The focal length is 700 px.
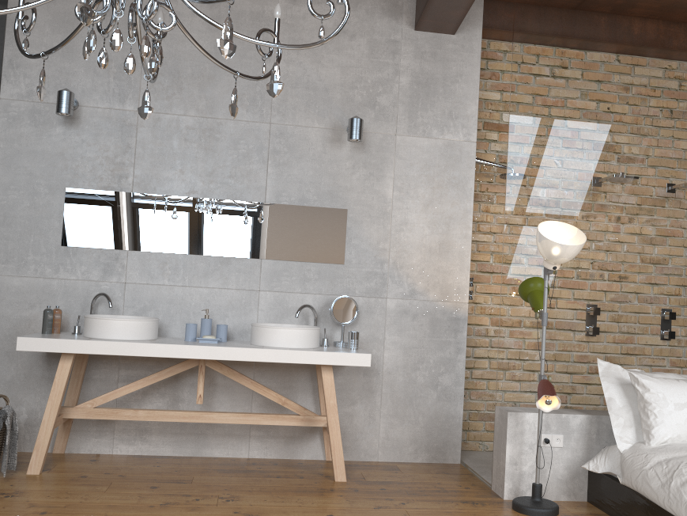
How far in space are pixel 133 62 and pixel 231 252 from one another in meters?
2.26

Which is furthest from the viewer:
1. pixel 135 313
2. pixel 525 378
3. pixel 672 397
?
pixel 135 313

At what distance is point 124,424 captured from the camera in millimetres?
4533

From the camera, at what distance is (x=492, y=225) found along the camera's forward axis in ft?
17.5

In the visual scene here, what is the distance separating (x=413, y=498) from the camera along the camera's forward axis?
153 inches

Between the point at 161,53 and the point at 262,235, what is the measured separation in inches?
93.3

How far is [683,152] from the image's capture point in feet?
14.5

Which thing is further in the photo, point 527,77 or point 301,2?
point 301,2

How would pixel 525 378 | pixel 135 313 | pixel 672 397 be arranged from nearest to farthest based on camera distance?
pixel 672 397 → pixel 525 378 → pixel 135 313

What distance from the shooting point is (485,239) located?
533 cm

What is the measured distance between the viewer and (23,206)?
4518 millimetres

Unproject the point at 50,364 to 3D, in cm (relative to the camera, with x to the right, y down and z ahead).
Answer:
(-187, 68, 449)

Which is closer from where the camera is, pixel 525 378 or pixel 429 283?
pixel 525 378

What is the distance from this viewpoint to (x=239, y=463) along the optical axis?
447 centimetres

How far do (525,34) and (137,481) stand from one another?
350 centimetres

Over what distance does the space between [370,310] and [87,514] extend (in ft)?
7.17

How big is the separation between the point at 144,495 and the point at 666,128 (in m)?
3.79

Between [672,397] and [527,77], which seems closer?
[672,397]

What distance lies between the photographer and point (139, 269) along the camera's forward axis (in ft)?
15.1

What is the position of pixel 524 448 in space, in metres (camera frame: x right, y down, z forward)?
(1.04, 1.09, 4.00)

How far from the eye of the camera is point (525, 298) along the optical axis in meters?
4.09

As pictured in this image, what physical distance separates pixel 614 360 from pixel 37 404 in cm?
363

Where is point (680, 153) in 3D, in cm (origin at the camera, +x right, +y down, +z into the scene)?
(214, -66, 443)
